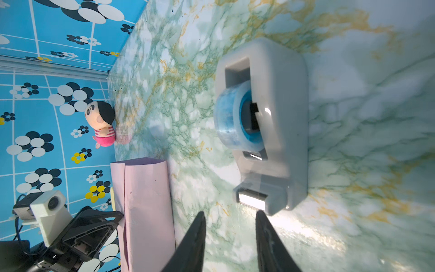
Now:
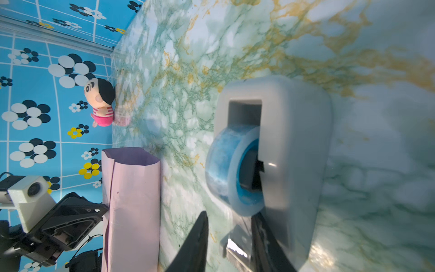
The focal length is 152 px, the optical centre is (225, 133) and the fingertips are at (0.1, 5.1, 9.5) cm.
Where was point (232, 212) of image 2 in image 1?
[241, 166]
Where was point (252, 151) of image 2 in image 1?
[247, 102]
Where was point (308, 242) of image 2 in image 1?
[305, 180]
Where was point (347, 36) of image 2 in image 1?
[307, 8]
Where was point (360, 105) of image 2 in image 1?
[324, 55]
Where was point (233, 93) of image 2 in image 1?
[227, 61]
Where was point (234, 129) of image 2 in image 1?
[231, 87]
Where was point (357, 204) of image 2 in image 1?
[336, 132]
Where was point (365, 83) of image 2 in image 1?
[325, 39]
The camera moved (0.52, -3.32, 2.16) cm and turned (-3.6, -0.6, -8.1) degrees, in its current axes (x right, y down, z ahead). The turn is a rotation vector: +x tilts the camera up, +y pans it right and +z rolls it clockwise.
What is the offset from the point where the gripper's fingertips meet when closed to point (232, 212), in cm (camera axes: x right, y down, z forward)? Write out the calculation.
Match in image 1: (241, 166)
Lens distortion: small
Without the rotation = (241, 166) rotated by (3.6, 0.6, 8.1) degrees = (238, 158)
Disparity in y = 158 - 212 = -54 px
Pixels from centre = 158 - 133 = 25 px
Depth = (focal length × move down - pixels from centre × move ahead) / disparity = (152 × (-3.32) - 25 × 2.16) / (-54) = (-504.64 - 54) / (-54) = -558.64 / (-54) = 10.3 cm
Right of the camera ≈ 0.4 cm
Down from the camera ≈ 5.0 cm
From the fingertips = (right, down, depth) - fingertips = (0.4, 5.0, 10.3) - (0.1, 5.1, 9.5) = (0.3, -0.1, 0.8) cm
Between the fingers? maybe
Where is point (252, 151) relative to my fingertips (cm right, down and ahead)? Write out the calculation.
Match in image 1: (247, 102)
Lens distortion: small, but non-square pixels can throw off triangulation
Estimated depth ≈ 7.6 cm
Right of the camera = (x - centre x) × depth / focal length = (252 - 225) × 7.6 / 152 = 1.3 cm
Down from the camera = (y - centre y) × depth / focal length = (151 - 133) × 7.6 / 152 = 0.9 cm
From the fingertips = (right, down, depth) - fingertips = (1.3, 0.9, 7.6) - (0.1, 5.1, 9.5) = (1.2, -4.2, -1.9) cm
Between the fingers? no
